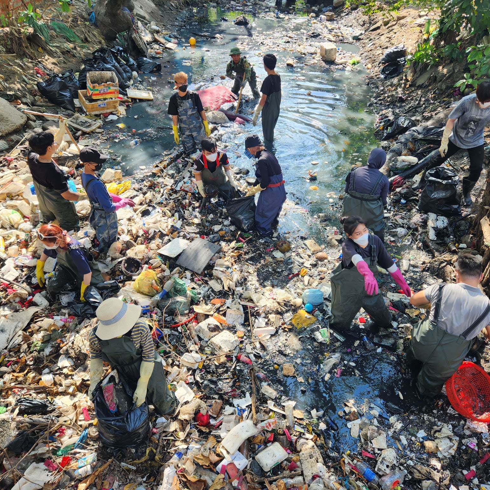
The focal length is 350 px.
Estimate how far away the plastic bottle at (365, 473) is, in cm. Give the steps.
Endpoints: (354, 460), (377, 484)
Actual size ≈ 30.5 cm
Size in the image = sqrt((377 - 354)^2 + (484 - 460)^2) = 33 px
Depth = focal length * actual size / size in the image = 350 * 30.5 / 33 = 323.5 cm
